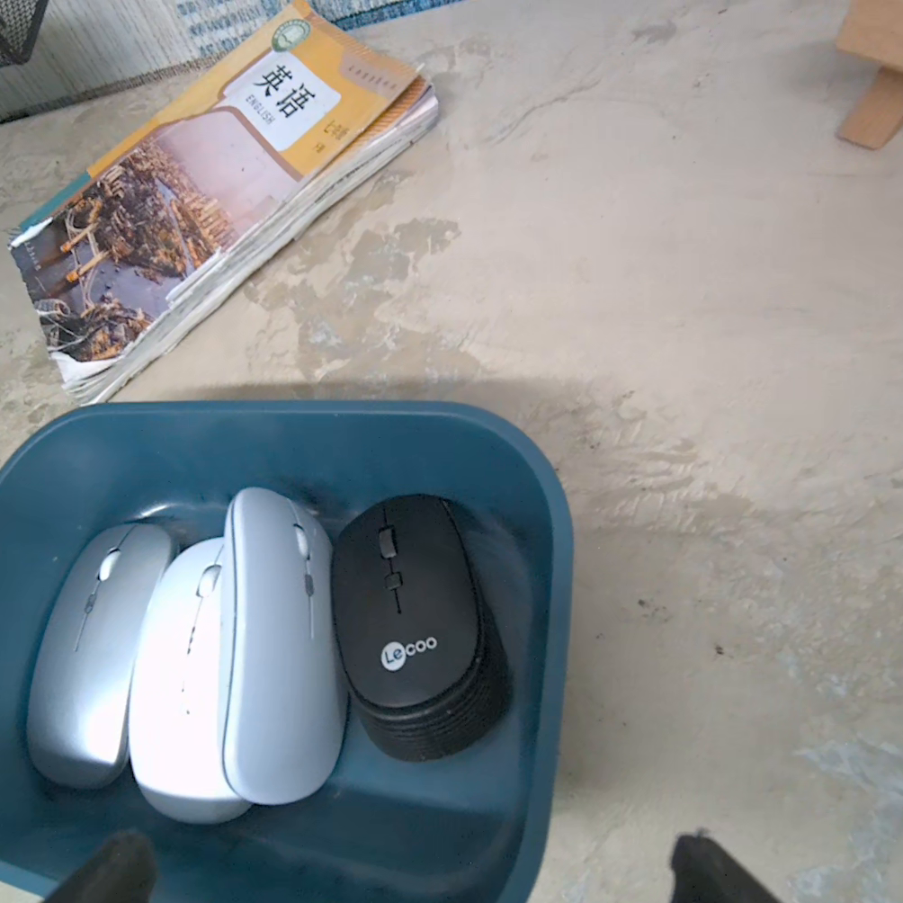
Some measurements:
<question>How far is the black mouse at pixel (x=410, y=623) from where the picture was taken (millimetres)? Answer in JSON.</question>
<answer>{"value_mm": 218}</answer>
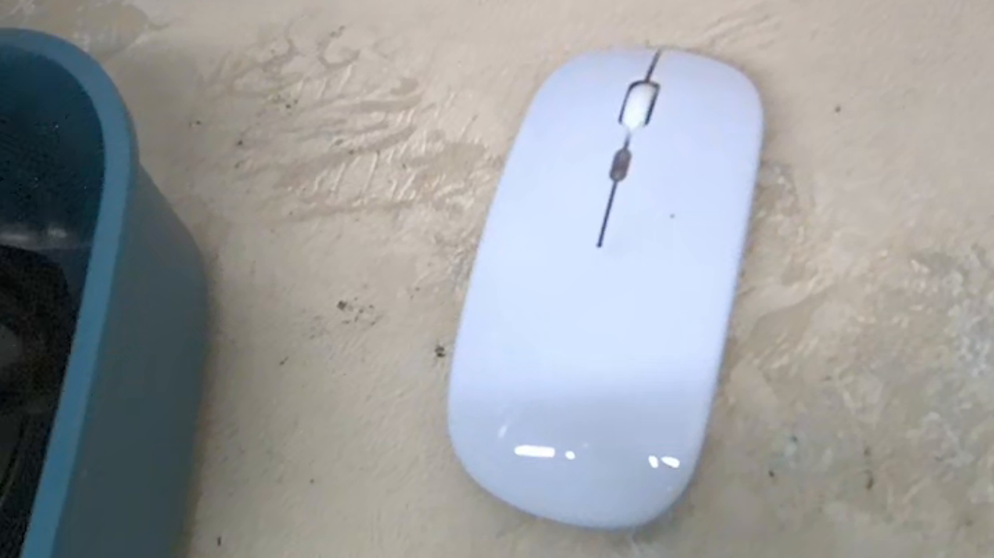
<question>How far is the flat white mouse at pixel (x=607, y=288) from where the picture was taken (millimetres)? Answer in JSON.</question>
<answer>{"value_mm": 200}</answer>
